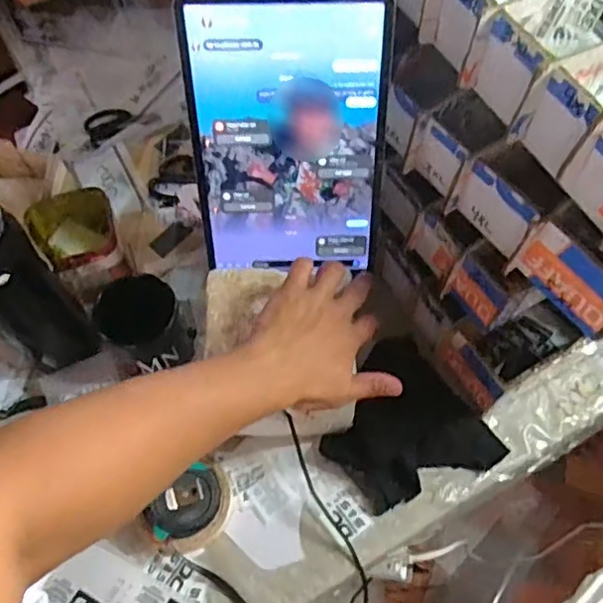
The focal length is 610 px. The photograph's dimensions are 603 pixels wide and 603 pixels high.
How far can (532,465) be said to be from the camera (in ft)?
2.010

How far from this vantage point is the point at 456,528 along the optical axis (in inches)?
48.97

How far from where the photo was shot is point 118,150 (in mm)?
805

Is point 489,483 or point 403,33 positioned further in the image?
point 489,483

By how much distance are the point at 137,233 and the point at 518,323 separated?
459mm

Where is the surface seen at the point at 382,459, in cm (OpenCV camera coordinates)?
(7.7, 15.1, 57.3)

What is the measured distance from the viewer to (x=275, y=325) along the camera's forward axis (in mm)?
484

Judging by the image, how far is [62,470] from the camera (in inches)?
12.23

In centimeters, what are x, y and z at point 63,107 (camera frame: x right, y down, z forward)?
(-34.1, -27.8, 89.1)

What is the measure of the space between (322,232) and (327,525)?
0.279 meters

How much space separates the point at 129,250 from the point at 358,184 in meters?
0.319

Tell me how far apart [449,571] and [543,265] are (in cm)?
92.1

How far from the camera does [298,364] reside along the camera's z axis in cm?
46.6

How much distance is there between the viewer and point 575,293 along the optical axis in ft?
1.585

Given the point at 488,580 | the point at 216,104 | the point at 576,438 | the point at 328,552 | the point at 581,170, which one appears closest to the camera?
the point at 581,170

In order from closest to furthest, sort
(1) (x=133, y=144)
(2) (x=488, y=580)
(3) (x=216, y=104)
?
(3) (x=216, y=104) → (1) (x=133, y=144) → (2) (x=488, y=580)

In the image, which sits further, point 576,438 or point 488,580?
point 488,580

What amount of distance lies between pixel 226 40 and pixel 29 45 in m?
0.646

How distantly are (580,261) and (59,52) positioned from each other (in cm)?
84.4

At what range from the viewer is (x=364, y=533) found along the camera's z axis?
0.571 meters

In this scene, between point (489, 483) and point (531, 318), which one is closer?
point (489, 483)

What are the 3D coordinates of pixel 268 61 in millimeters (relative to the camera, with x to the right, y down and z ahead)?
(-26, -187, 484)

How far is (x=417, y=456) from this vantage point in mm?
590
